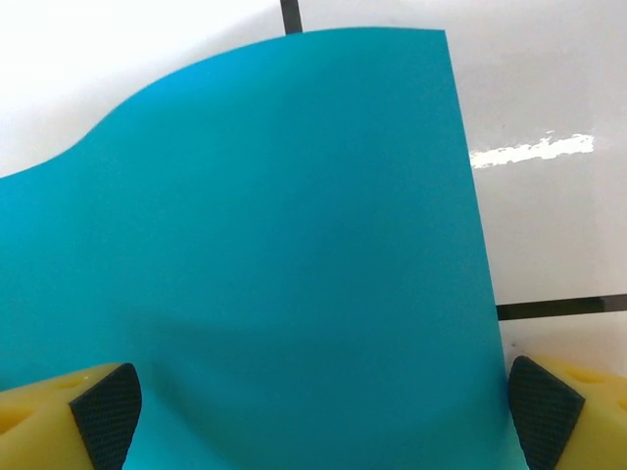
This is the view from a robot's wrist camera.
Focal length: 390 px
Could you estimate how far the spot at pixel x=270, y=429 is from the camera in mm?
roughly 108 mm
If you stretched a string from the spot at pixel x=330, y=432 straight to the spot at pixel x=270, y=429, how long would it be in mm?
roughly 17 mm
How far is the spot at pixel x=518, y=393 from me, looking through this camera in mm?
roughly 87 mm
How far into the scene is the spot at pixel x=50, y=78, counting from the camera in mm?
roughly 101 mm
